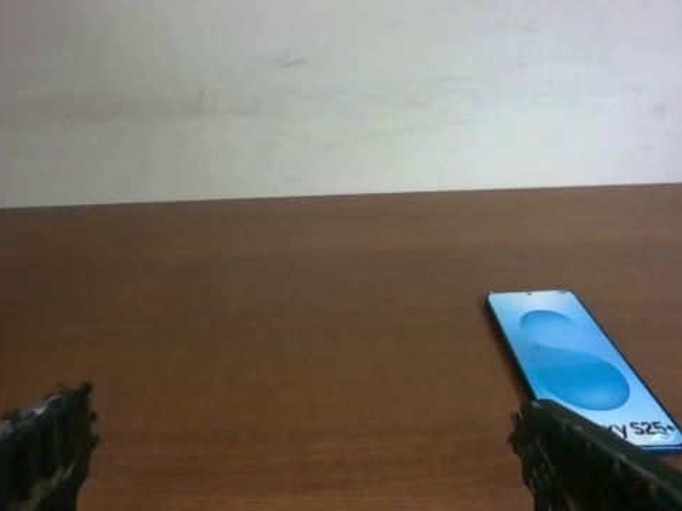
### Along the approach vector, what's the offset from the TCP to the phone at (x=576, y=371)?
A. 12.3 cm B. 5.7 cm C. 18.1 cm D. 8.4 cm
C.

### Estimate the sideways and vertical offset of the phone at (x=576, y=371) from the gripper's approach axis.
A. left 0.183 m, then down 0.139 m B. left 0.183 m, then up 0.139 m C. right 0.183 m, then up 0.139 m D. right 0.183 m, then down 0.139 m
D.

